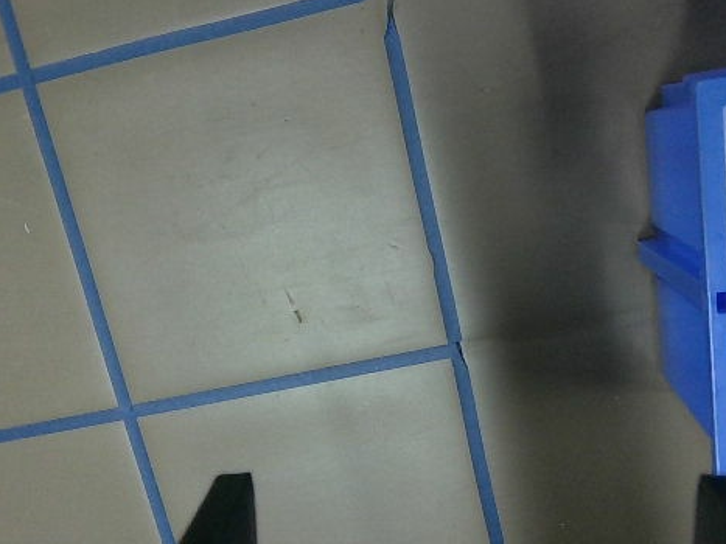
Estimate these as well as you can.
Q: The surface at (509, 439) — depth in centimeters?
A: Relative to the camera, the surface at (509, 439) sits at a depth of 49.4 centimeters.
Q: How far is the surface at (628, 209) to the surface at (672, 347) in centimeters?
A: From the surface at (628, 209) to the surface at (672, 347) it is 9.2 centimeters.
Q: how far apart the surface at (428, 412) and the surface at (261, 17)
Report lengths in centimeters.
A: Measured point to point, the surface at (428, 412) and the surface at (261, 17) are 28.3 centimeters apart.
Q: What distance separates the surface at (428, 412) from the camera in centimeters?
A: The range from the camera to the surface at (428, 412) is 49.7 centimeters.
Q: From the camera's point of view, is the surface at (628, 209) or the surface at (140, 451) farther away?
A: Given the surface at (140, 451) and the surface at (628, 209), the farther one from the lens is the surface at (140, 451).
